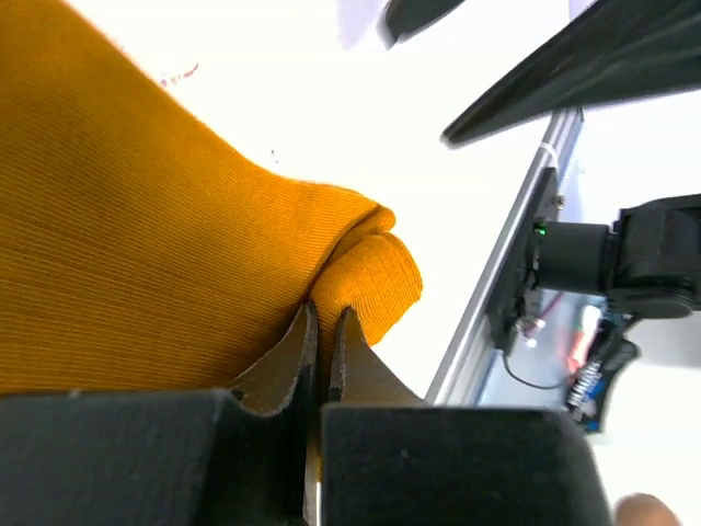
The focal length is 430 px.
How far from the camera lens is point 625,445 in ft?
2.510

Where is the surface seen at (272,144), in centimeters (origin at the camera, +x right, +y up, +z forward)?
(-2.5, 4.0, 14.1)

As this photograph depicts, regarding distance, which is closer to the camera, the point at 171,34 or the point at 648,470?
the point at 171,34

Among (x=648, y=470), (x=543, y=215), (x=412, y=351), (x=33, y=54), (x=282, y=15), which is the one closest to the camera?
(x=33, y=54)

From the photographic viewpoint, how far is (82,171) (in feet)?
0.301

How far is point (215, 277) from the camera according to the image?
12.1 cm

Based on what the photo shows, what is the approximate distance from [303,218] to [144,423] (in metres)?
0.116

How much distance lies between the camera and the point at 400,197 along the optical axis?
213mm

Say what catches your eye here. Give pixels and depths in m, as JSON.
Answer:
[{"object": "orange fabric", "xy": [144, 264], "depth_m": 0.105}]

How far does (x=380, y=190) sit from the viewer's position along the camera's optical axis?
197 millimetres

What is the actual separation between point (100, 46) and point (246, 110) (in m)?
0.045

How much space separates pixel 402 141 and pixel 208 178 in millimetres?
118

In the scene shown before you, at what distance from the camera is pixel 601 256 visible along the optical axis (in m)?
0.347

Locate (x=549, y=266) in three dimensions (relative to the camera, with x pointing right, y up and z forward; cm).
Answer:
(17.5, -0.1, 37.2)

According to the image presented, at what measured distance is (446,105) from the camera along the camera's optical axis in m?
0.244

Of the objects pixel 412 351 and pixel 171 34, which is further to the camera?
pixel 412 351

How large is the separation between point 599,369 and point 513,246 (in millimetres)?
504

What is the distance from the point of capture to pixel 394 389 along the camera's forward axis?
8.0 centimetres
